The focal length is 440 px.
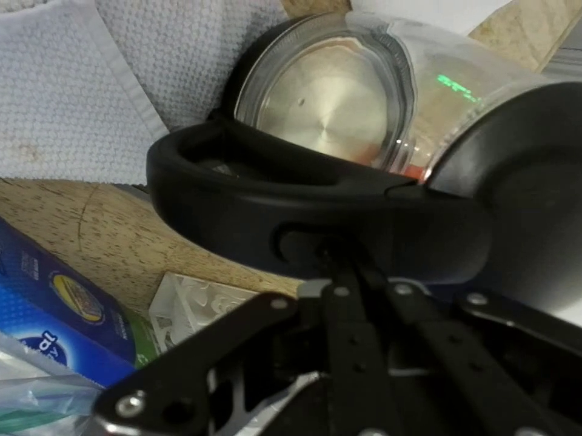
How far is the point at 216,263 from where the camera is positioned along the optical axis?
35.8 centimetres

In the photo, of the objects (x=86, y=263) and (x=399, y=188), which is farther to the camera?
(x=86, y=263)

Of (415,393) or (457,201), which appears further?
(457,201)

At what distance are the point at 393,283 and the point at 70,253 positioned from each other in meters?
0.247

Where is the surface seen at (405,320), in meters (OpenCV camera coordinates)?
(0.029, 0.026, 0.114)

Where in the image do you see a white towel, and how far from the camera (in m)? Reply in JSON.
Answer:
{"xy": [17, 91], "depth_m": 0.217}

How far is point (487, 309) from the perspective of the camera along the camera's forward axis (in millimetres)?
120

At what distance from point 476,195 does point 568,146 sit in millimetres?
38

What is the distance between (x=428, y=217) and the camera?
171mm

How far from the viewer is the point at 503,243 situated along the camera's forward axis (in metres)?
0.186

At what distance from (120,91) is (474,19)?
28.2cm

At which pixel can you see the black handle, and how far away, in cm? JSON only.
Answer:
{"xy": [229, 208], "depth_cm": 16.9}

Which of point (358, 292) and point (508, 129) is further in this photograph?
point (508, 129)

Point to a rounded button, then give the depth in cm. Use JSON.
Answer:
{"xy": [296, 247], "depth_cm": 16.8}

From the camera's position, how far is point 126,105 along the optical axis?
0.822ft

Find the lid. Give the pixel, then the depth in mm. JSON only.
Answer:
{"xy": [556, 176], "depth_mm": 179}

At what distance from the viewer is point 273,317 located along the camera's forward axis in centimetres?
11.5

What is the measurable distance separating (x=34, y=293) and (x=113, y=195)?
0.087 meters

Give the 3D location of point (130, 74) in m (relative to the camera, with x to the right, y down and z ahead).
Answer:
(-0.090, -0.081, 0.245)

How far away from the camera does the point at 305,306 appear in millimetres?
125

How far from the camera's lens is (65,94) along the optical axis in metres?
0.231
